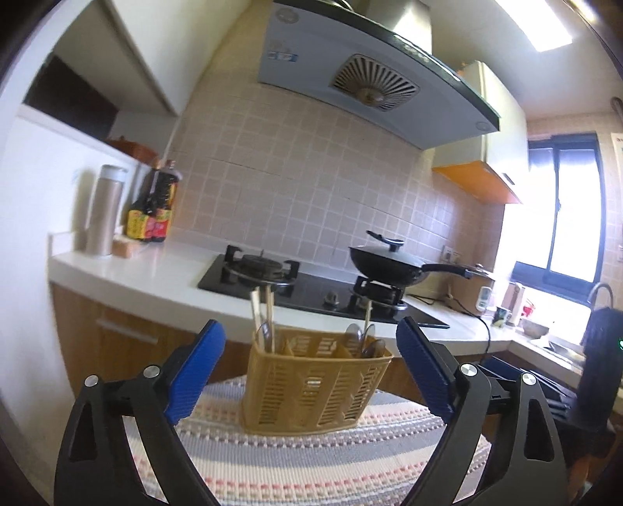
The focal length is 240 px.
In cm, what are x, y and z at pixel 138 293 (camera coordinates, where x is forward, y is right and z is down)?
(32.5, -29.2, 5.9)

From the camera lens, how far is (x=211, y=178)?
85.8cm

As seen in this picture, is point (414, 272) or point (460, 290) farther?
point (460, 290)

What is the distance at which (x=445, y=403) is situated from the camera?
2.60 inches

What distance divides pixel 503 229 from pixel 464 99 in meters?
0.939

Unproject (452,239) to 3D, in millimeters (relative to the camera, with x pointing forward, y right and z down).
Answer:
(1237, 829, -114)

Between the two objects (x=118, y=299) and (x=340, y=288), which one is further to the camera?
(x=340, y=288)

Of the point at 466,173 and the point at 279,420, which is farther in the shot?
the point at 466,173

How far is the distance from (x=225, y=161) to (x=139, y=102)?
1.525 ft

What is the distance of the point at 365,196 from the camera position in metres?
1.047

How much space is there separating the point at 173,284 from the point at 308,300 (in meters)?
0.317

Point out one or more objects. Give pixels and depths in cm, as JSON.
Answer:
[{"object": "striped woven mat", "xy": [312, 463], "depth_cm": 22.6}]

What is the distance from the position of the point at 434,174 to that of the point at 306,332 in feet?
3.941

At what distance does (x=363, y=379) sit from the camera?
0.286 meters

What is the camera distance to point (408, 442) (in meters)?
0.280

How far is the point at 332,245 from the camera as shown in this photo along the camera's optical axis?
3.425ft

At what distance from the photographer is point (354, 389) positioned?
284mm

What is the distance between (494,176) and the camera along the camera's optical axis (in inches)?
33.69
